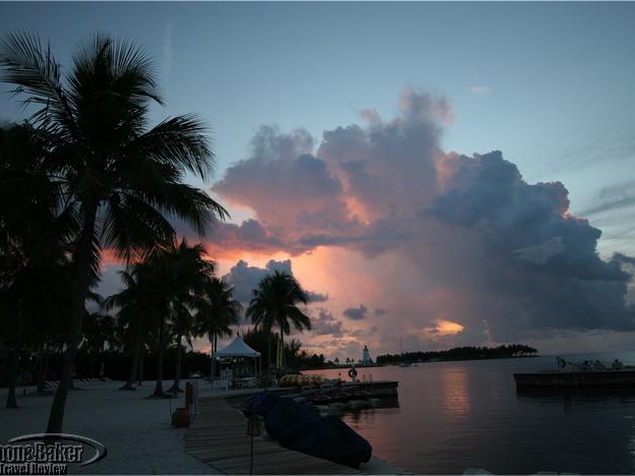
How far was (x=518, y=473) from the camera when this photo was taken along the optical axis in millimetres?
17255

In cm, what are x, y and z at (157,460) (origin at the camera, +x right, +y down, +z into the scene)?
(-389, 541, 1180)

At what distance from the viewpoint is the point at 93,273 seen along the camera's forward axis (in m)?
15.1

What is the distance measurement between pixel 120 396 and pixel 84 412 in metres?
12.9

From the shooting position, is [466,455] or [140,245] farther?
[466,455]

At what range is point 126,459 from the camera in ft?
39.3

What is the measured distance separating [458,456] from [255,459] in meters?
11.8

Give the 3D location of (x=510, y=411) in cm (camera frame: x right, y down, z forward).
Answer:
(1519, 1367, 3750)

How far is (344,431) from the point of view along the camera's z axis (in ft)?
41.6

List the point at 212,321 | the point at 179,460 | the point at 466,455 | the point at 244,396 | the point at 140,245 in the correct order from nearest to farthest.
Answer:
the point at 179,460
the point at 140,245
the point at 466,455
the point at 244,396
the point at 212,321

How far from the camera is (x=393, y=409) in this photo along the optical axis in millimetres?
40129

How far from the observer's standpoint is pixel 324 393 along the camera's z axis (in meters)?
38.2

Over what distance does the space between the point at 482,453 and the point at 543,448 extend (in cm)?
358

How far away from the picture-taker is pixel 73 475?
10148mm

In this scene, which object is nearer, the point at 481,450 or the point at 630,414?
the point at 481,450

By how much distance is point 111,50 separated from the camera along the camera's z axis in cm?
1302

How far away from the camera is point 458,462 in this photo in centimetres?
1872

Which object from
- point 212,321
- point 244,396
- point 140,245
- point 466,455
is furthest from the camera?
point 212,321

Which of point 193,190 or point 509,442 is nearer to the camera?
point 193,190

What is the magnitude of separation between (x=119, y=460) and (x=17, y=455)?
2164mm

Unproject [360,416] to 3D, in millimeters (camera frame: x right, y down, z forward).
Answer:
(3172, 13068, 35115)

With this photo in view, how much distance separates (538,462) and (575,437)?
305 inches

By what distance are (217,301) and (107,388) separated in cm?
1716
